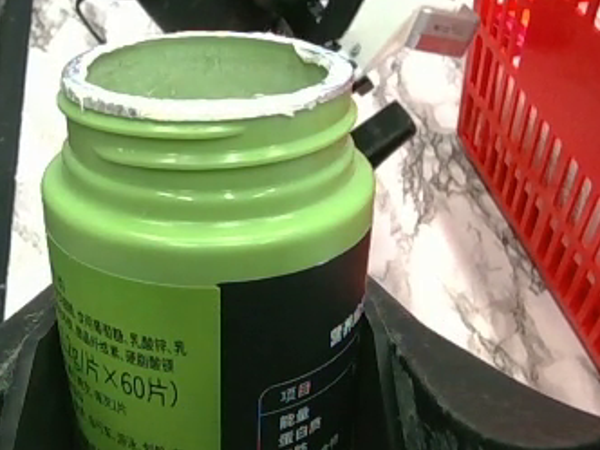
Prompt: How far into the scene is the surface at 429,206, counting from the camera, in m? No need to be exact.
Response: Around 0.53 m.

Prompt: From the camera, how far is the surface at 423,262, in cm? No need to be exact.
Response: Roughly 50 cm from the viewpoint.

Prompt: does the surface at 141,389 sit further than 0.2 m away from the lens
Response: No

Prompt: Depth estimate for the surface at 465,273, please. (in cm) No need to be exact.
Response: About 50 cm.

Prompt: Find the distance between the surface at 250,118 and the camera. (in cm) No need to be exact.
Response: That's 8 cm.

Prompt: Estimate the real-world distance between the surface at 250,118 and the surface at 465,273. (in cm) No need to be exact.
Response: 43 cm or so.

